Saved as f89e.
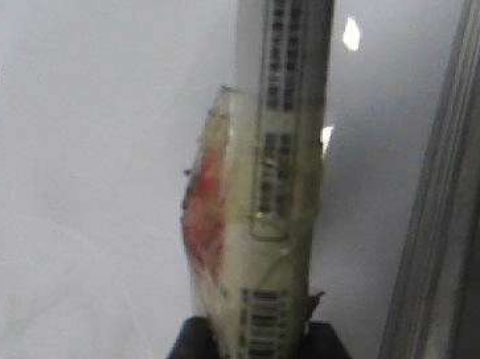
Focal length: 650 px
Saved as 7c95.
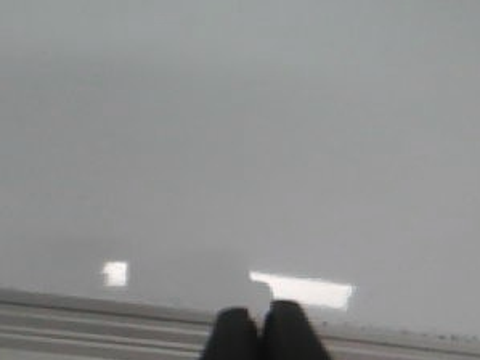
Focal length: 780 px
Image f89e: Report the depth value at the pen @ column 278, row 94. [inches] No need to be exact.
4
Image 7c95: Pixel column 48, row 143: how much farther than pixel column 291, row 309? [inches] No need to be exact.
3
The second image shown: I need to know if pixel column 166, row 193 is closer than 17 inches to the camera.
yes
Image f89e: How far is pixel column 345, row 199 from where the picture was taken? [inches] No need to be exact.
8
